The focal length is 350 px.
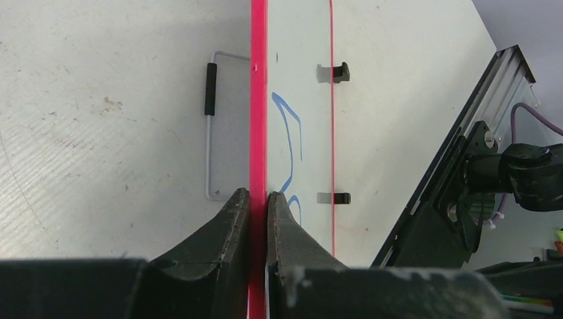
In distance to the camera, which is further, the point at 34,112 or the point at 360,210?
the point at 360,210

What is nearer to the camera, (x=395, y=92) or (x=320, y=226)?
(x=320, y=226)

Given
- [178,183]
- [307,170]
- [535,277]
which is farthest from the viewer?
[307,170]

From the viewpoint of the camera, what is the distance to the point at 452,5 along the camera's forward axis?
589mm

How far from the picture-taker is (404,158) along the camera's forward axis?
0.502 m

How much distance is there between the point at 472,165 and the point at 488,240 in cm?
15.4

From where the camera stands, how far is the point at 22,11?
26.8cm

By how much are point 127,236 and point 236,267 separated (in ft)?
0.827

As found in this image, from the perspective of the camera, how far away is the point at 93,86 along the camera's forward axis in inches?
11.50

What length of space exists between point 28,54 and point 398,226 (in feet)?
1.516

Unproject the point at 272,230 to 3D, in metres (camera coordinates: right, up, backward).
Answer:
(-0.003, -0.020, -0.099)

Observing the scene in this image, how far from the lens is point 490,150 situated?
2.003 ft

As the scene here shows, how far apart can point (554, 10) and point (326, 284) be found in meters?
0.793

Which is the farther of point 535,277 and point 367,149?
point 367,149

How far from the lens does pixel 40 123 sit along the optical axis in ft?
0.886

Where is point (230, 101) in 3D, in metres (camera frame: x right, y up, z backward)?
(-0.053, 0.060, -0.360)

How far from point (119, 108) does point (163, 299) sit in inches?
11.71

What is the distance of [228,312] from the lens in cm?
7.1

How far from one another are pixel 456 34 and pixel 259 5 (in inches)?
22.37

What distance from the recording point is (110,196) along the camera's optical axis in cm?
29.4

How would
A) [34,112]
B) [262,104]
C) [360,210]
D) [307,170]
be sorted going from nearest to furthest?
[262,104] < [34,112] < [307,170] < [360,210]

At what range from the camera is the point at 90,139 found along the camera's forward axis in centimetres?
28.9

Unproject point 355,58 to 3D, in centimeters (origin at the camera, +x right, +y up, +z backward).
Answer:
(9.7, 13.4, -46.0)
